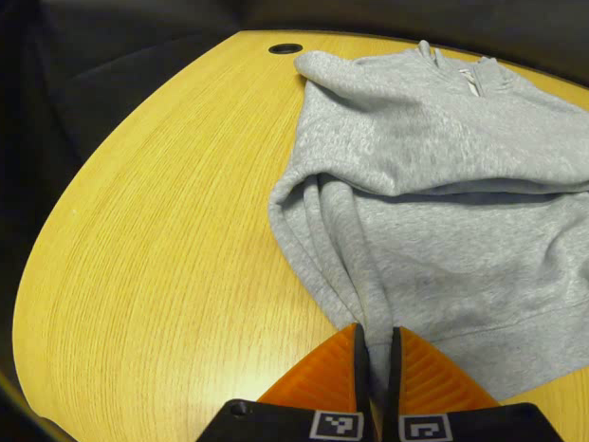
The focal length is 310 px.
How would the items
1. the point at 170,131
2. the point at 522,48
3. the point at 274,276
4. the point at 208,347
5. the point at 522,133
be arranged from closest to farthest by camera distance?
the point at 208,347
the point at 274,276
the point at 522,133
the point at 170,131
the point at 522,48

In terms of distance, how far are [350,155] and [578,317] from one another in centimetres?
19.9

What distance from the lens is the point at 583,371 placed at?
9.5 centimetres

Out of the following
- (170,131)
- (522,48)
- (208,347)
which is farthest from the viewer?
(522,48)

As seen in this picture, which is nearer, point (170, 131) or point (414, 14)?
point (170, 131)

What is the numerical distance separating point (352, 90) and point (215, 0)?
389 millimetres

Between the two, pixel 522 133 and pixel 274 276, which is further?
pixel 522 133

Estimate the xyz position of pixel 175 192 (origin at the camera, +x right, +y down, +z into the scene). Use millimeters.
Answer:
(-96, -24, 229)

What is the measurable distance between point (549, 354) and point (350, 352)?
0.114 m

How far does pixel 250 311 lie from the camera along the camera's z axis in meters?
0.165

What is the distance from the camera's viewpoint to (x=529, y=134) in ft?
0.703

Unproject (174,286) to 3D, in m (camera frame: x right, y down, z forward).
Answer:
(-0.078, 0.046, 0.180)

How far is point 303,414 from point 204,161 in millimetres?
226

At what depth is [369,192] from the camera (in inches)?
7.56

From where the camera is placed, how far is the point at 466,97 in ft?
0.868

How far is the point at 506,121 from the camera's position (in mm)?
233

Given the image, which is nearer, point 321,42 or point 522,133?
point 522,133

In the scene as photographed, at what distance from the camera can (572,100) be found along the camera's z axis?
0.317 m

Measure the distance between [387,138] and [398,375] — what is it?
7.17 inches

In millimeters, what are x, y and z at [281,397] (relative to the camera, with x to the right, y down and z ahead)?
(-9, 65, 85)

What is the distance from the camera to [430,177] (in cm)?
17.6

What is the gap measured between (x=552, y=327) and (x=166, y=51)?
667 millimetres

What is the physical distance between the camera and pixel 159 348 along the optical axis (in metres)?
0.155
